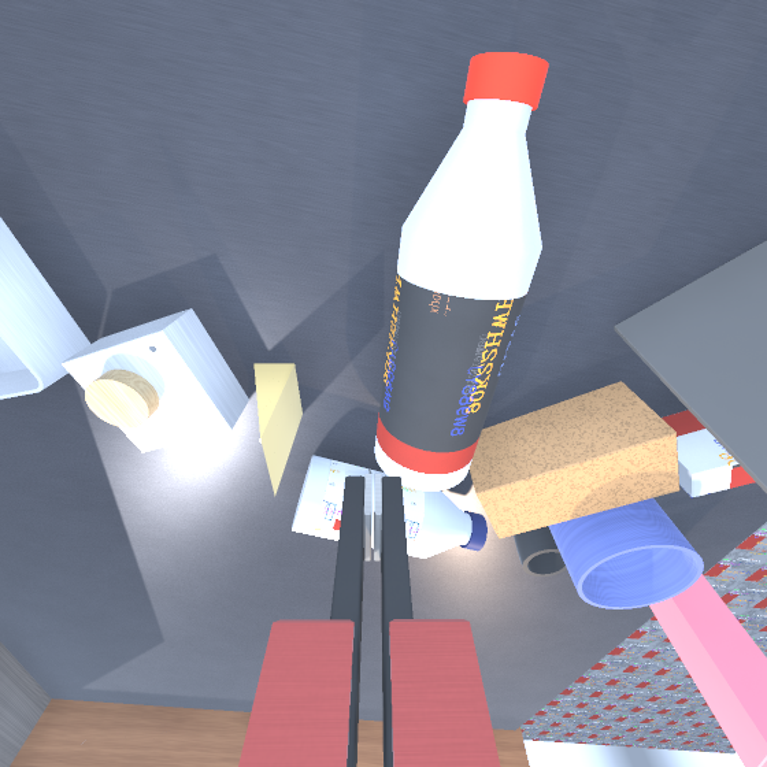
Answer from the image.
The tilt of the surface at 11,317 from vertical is 0°.
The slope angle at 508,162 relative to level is 30°.
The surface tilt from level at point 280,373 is 90°.
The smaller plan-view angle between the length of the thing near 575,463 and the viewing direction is 63°.
